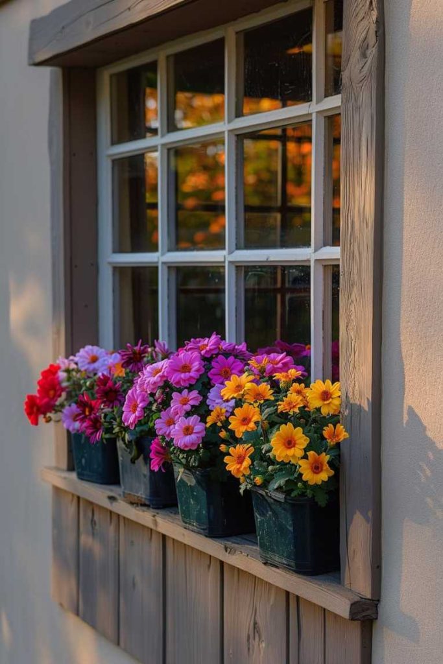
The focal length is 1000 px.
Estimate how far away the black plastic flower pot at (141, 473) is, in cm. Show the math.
Edges: (147, 437), (148, 506)
True span ≈ 18.4 cm
Span in pixels = √((148 - 147)² + (506 - 437)²) = 69 px
Distance = focal length × true span / span in pixels = 1000 × 18.4 / 69 = 266.7 cm
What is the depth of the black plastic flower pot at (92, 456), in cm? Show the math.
Edges: (83, 434), (83, 481)
True span ≈ 13.9 cm
Span in pixels = 481 - 434 = 47 px
Distance = focal length × true span / span in pixels = 1000 × 13.9 / 47 = 295.7 cm
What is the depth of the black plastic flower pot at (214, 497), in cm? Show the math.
Edges: (177, 501), (251, 502)
True span ≈ 17.9 cm
Span in pixels = √((251 - 177)² + (502 - 501)²) = 74 px
Distance = focal length × true span / span in pixels = 1000 × 17.9 / 74 = 241.9 cm
